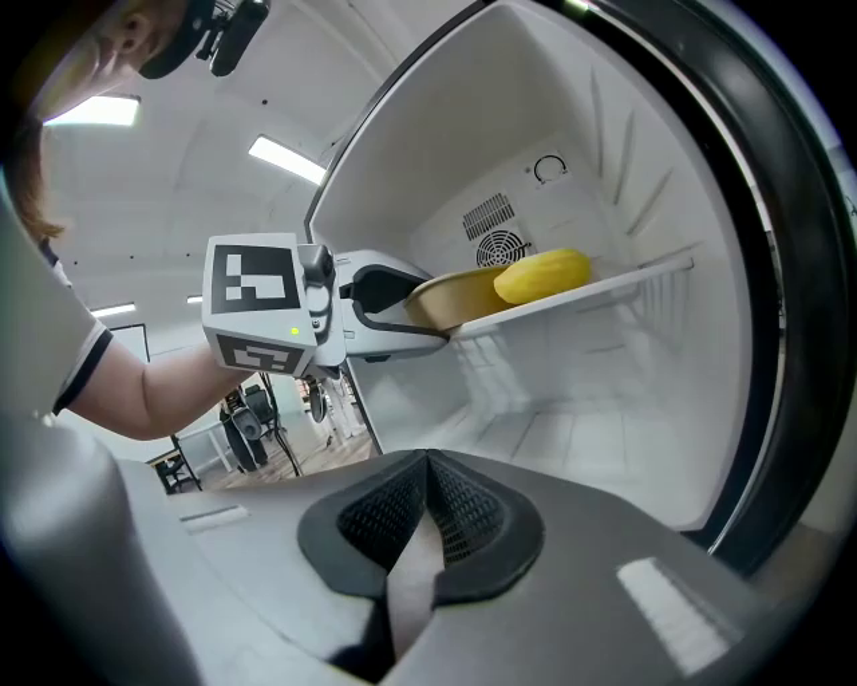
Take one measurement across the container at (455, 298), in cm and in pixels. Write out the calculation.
Actual size ≈ 4.8 cm
Edges: (453, 274), (468, 322)
Size in the image = √((468 − 453)² + (322 − 274)²) = 50 px
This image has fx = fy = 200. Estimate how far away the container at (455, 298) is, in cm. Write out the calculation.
Depth = focal length × actual size ÷ size in the image = 200 × 4.8 ÷ 50 = 19.2 cm
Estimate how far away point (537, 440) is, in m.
0.235
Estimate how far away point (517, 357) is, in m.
0.341
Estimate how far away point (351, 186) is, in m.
0.235
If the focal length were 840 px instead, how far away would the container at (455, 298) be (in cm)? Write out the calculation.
Depth = focal length × actual size ÷ size in the image = 840 × 4.8 ÷ 50 = 80.6 cm
